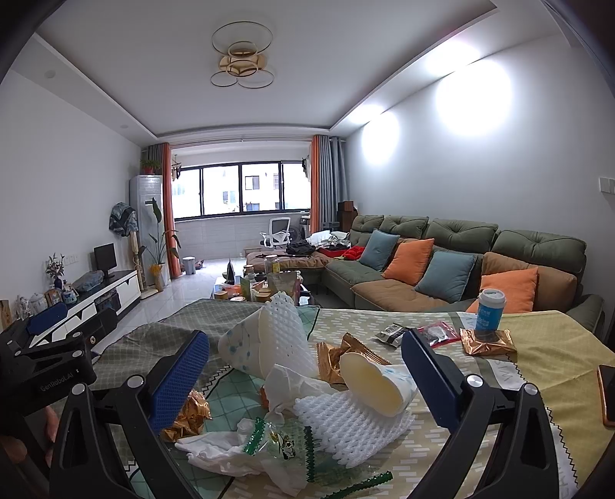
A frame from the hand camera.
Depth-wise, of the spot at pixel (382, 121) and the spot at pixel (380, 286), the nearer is the spot at pixel (380, 286).
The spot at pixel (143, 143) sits 2.84 m from the camera.
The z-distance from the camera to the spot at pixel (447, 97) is 1.52 m.
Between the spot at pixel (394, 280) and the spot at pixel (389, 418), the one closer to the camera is the spot at pixel (389, 418).
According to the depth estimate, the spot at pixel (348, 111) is 2.78 m from the camera.
